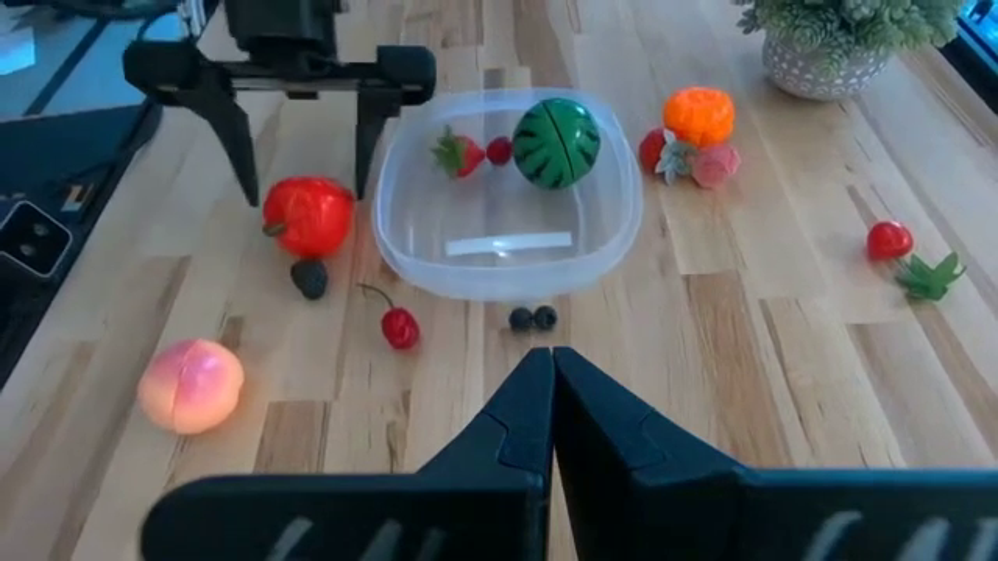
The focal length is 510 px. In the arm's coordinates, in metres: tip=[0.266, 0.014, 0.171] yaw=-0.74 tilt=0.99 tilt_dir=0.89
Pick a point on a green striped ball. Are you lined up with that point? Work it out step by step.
Green striped ball: at (557, 141)
Going straight down, the gripper lands at: (560, 530)
Error right in the image ~ 0.010 m
Error up in the image ~ 0.225 m
Image right, in the arm's axes = (cos(yaw), sin(yaw)) = (cos(-0.74), sin(-0.74)) = (0.738, -0.674)
Image up, in the arm's axes = (-sin(yaw), cos(yaw)) = (0.674, 0.738)
Move = error right * image right + error up * image up = 0.010 * (0.738, -0.674) + 0.225 * (0.674, 0.738) = (0.159, 0.159) m
Goal = tip + move = (0.266, 0.014) + (0.159, 0.159) = (0.425, 0.173) m
Distance to move = sqrt(0.159**2 + 0.159**2) = 0.225 m
Lined up (within 0.02 m)? 0.225 >= 0.02, so no
